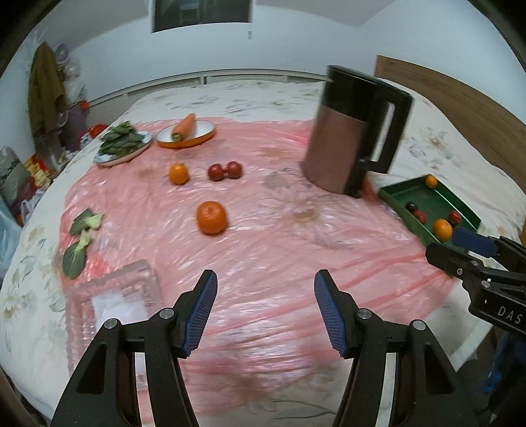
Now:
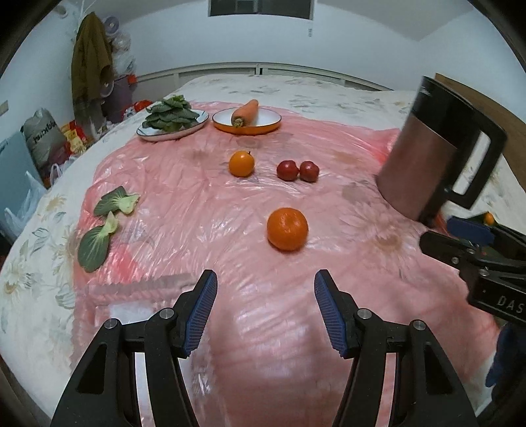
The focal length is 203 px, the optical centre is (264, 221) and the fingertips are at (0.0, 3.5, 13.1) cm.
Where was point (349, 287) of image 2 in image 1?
[260, 253]
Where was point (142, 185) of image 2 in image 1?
[104, 204]
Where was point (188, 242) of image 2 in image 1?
[142, 241]
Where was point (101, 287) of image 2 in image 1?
[83, 285]
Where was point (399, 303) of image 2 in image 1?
[310, 261]
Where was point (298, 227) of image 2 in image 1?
[217, 214]
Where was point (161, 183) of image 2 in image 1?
[118, 200]
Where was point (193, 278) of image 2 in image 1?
[148, 264]
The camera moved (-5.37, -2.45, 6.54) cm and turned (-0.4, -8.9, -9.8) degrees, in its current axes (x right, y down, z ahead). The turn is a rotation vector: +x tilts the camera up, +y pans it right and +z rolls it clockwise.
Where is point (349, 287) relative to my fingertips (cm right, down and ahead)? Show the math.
In image 1: (260, 253)
Lens distortion: too large to triangulate
Depth by eye: about 18.0 cm
Right of the camera: about 8.5 cm
Down from the camera: about 6.5 cm
Offset = (right, down, depth) - fingertips = (8.5, 6.5, 18.0) - (0.0, 3.5, 13.1) = (8.5, 3.0, 4.9) cm
Between the fingers? no
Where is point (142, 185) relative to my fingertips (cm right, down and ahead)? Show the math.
In image 1: (104, 204)
Lens distortion: too large to triangulate
Depth by eye: about 26.5 cm
Right of the camera: about -18.5 cm
Down from the camera: about -5.6 cm
Offset = (right, down, depth) - fingertips = (-18.5, -5.6, 26.5) - (0.0, 3.5, 13.1) = (-18.5, -9.1, 13.4) cm
Between the fingers? no
